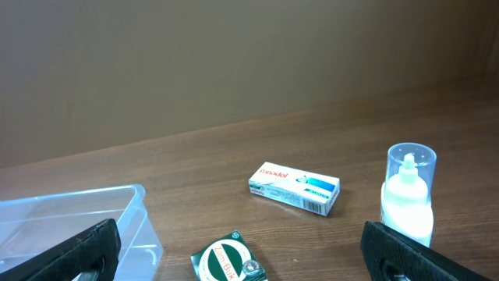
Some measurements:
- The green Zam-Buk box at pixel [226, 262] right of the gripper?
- No
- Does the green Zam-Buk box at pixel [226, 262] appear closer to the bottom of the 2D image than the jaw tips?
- Yes
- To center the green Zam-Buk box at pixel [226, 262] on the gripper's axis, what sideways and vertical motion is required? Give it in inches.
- Left: 0.9 inches and down: 6.0 inches
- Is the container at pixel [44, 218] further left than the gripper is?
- Yes
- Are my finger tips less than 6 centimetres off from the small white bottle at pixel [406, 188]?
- No
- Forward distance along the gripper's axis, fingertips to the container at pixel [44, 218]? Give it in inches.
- About 7.8 inches
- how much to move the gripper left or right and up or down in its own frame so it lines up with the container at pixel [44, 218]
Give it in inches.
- Left: 11.2 inches and down: 6.9 inches
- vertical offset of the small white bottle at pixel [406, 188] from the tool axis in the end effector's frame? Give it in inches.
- Down: 1.4 inches
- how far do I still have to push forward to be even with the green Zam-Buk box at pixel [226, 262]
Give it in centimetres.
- About 11.3 centimetres
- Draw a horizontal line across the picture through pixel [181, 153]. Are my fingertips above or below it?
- Below
